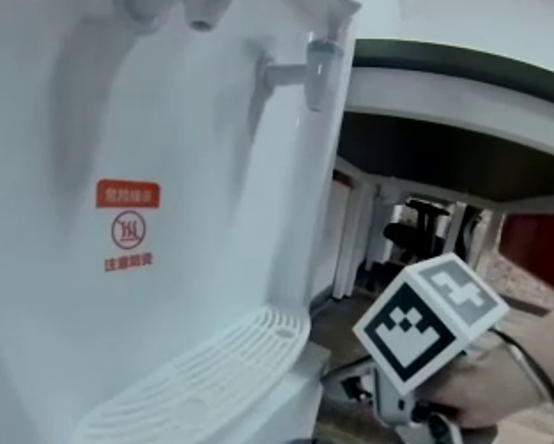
Seen from the camera, of the spot at [202, 234] and the spot at [381, 153] the further one is the spot at [381, 153].
Comparing the spot at [354, 186] and the spot at [531, 434], the smaller distance from the camera belongs to the spot at [531, 434].
The camera is separated from the spot at [321, 276] by 1209 mm.
The straight-line distance between the spot at [197, 184] and the spot at [531, 434] is 1123 mm.
As for the spot at [510, 282] and the spot at [197, 184], the farther away is the spot at [510, 282].
The actual distance between the spot at [202, 234] and the spot at [321, 276] is close to 1095 mm.
